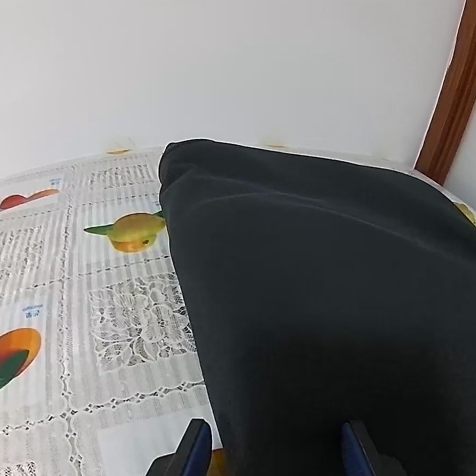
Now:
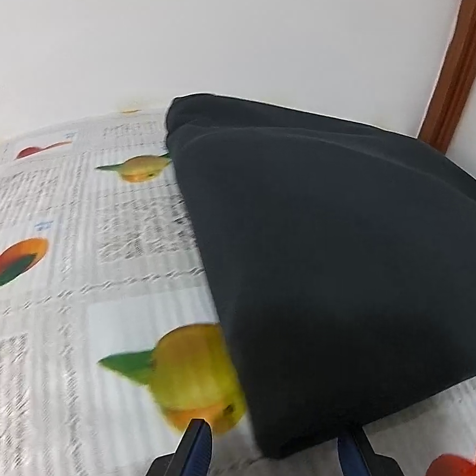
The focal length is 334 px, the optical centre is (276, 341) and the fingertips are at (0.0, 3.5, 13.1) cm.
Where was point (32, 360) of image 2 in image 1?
out of view
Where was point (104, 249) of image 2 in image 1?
[104, 352]
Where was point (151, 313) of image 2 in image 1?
[168, 440]
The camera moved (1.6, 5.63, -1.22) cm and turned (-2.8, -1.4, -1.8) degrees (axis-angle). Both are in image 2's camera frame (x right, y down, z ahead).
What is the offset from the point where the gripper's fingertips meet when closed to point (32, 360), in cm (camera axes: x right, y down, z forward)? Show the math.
Match in image 1: out of view, so can't triangulate
Estimated depth ≈ 14.2 cm
Right of the camera ≈ -12.9 cm
Down from the camera ≈ 1.0 cm
From the fingertips = (right, down, depth) - fingertips = (-12.9, 1.0, 14.2) - (0.0, 3.5, 13.1) = (-12.9, -2.5, 1.1) cm
Would closing now pinch that exact spot? no
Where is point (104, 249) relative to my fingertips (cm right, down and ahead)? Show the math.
Match in image 1: (104, 352)
Lens distortion: too large to triangulate
Estimated depth ≈ 19.8 cm
Right of the camera ≈ -11.6 cm
Down from the camera ≈ -6.2 cm
From the fingertips = (right, down, depth) - fingertips = (-11.6, -6.2, 19.8) - (0.0, 3.5, 13.1) = (-11.6, -9.7, 6.7) cm
Would closing now pinch that exact spot? no
